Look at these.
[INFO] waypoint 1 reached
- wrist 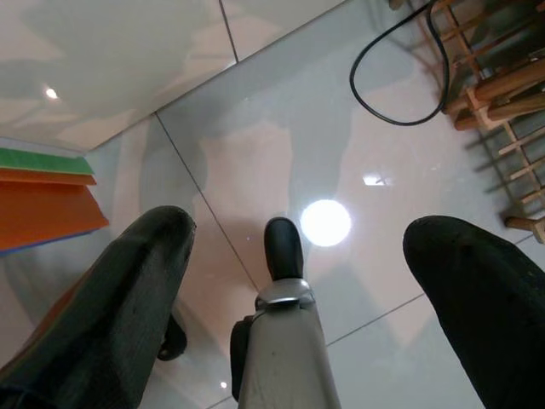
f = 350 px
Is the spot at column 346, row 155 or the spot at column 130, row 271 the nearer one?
the spot at column 130, row 271
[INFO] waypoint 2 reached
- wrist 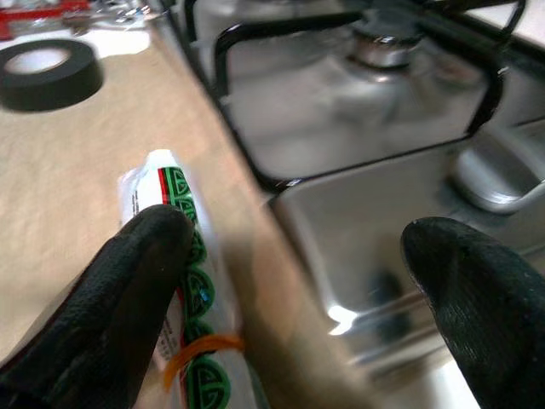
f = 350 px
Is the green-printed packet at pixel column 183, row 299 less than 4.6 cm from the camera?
no
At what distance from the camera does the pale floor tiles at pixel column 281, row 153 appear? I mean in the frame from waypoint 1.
about 63.7 cm
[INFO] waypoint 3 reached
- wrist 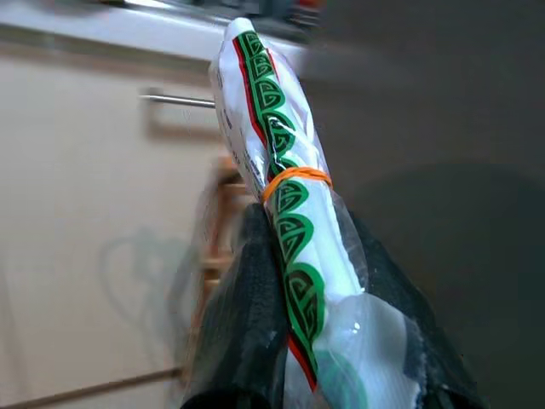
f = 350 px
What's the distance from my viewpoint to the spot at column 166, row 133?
about 44.3 cm
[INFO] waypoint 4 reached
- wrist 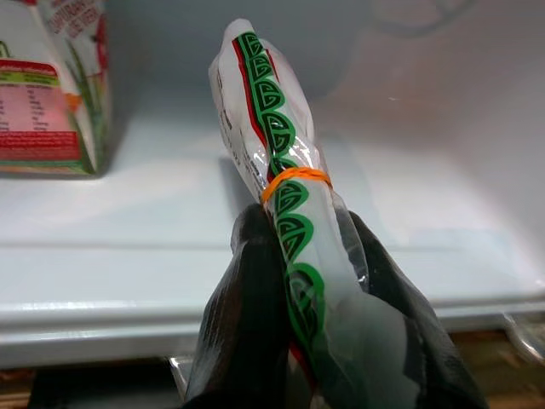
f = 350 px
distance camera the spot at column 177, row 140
about 17.9 cm
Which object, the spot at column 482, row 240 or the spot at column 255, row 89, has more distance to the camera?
the spot at column 482, row 240
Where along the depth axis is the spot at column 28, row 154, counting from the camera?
about 13.6 cm
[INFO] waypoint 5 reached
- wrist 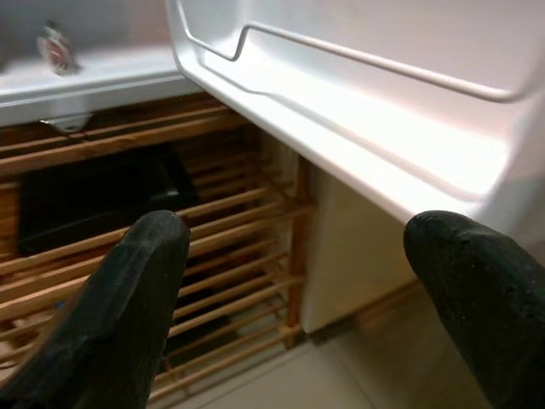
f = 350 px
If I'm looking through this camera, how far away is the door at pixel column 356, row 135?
about 21.4 cm
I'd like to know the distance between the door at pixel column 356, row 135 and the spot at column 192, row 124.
about 22.5 cm
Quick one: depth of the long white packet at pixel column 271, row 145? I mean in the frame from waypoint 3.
about 9.4 cm
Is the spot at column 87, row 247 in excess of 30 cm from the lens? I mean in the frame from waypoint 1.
yes
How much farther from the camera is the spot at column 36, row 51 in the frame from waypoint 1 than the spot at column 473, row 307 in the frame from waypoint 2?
21.3 cm
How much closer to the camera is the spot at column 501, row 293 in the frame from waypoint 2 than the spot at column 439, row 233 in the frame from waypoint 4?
12.3 cm
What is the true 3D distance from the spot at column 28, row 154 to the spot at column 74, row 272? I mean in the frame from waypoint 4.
about 5.6 cm
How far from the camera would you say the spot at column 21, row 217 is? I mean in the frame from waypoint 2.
about 13.3 cm
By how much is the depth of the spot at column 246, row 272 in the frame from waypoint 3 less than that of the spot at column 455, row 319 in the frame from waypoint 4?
9.1 cm
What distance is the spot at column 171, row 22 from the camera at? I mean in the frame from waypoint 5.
about 30.8 cm
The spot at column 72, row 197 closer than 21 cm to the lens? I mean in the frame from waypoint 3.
no
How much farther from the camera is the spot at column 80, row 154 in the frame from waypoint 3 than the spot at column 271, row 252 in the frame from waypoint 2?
31.5 cm
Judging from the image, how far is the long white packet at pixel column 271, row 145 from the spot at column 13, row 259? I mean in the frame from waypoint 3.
about 54.0 cm
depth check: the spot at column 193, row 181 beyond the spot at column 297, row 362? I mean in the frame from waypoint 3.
yes
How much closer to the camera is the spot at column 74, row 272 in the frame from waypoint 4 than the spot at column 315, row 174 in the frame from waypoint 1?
52.3 cm
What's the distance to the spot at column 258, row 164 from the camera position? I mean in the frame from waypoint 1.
about 63.9 cm
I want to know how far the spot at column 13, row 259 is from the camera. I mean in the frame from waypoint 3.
about 48.3 cm
